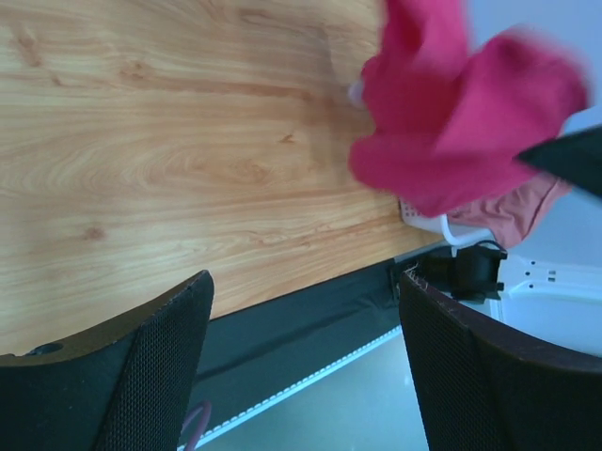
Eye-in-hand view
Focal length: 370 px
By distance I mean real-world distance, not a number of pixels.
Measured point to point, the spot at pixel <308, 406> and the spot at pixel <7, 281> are 376 mm apart.
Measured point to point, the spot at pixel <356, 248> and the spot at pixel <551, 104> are 334 mm apart.
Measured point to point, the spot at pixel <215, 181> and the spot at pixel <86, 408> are 379 mm apart.
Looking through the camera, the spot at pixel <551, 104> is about 290 mm away.
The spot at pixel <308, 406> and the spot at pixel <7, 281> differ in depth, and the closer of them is the spot at pixel <7, 281>.
